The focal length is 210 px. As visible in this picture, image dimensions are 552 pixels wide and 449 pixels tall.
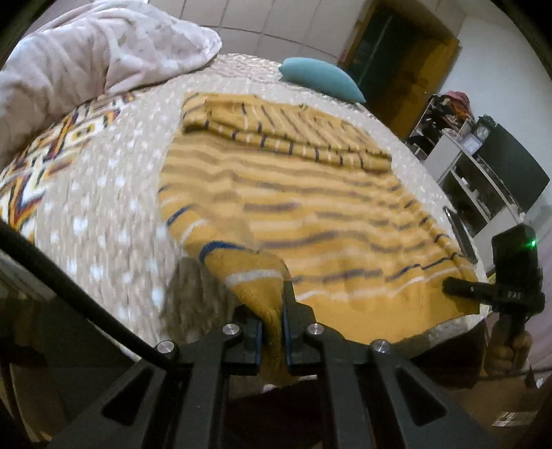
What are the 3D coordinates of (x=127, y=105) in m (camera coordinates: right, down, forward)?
(-0.308, -0.265, 0.309)

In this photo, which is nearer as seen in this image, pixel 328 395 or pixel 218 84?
pixel 328 395

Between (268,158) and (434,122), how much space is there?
8.201ft

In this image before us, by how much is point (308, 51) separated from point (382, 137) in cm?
185.9

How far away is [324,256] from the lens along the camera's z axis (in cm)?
18.7

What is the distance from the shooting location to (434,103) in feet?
5.03

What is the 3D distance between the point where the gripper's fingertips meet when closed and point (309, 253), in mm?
67

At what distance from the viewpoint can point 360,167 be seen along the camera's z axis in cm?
33.5

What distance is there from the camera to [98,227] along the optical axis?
0.481 feet

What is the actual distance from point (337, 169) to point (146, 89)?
0.53 metres

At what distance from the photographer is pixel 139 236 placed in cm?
16.1

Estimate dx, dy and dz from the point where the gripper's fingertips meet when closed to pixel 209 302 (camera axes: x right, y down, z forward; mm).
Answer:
(-51, 22, 27)

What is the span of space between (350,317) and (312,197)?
14.6cm

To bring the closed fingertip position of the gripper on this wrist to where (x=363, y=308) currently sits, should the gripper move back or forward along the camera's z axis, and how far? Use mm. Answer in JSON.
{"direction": "forward", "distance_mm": 26}

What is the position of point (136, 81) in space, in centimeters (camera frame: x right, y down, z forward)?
(-35.4, -39.0, 36.0)

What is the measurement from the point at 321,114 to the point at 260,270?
51.2 centimetres

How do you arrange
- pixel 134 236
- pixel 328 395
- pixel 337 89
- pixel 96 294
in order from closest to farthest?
pixel 328 395
pixel 96 294
pixel 134 236
pixel 337 89

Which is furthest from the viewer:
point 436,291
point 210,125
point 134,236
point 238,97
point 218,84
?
point 218,84

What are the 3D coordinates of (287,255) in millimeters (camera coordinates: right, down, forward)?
(13, 20, 182)

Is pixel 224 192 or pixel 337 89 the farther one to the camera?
pixel 337 89

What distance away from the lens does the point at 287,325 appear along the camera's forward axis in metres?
0.08

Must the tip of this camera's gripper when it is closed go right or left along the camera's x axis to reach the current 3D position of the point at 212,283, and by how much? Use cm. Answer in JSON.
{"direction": "left", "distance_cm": 4.9}

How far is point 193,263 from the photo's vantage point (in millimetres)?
168

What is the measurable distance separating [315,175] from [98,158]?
0.30 meters

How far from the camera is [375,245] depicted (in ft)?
0.69

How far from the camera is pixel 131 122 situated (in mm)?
267

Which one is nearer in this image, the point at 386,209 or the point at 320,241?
the point at 320,241
